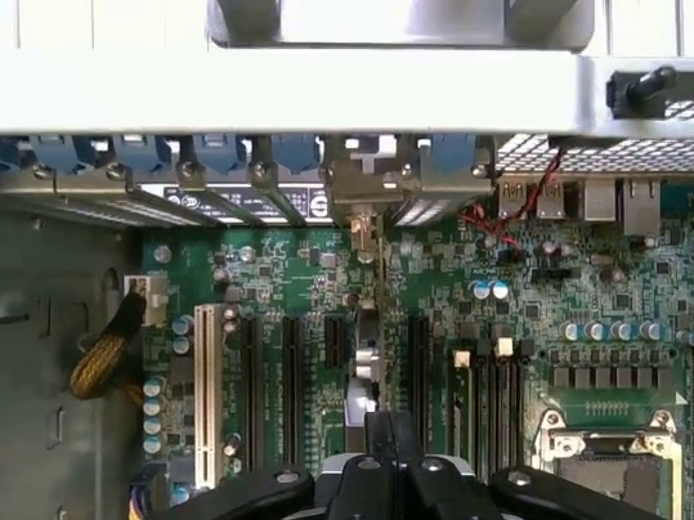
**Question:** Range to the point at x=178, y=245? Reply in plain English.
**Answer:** The distance from the camera to the point at x=178, y=245 is 25.3 cm.

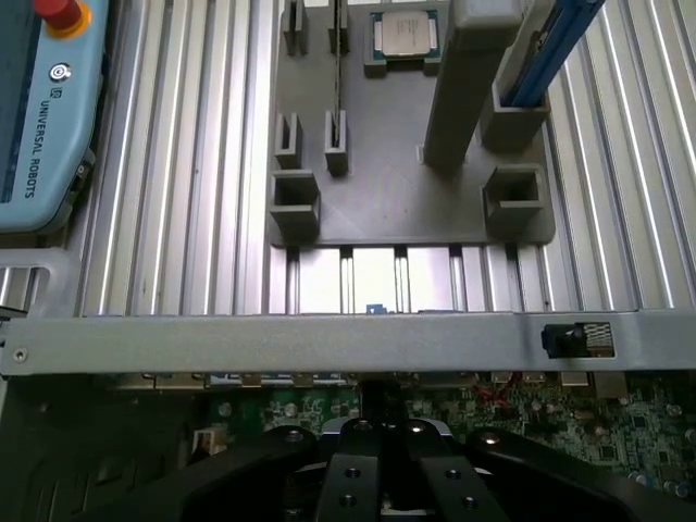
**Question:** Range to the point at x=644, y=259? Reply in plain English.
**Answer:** The distance from the camera to the point at x=644, y=259 is 30.0 cm.

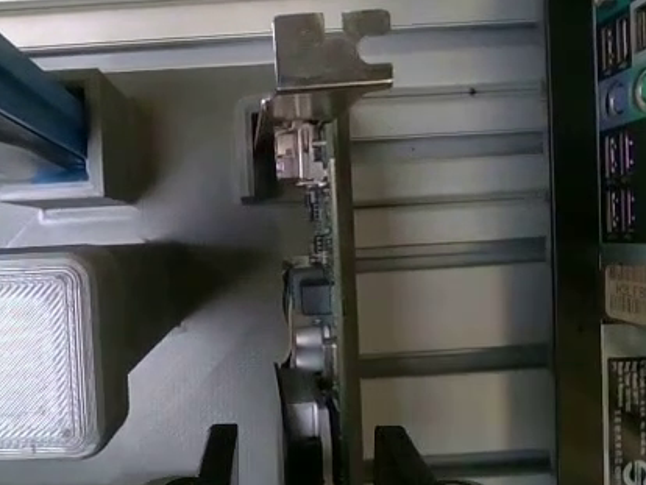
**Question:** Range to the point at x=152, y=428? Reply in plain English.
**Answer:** The distance from the camera to the point at x=152, y=428 is 21.5 cm.

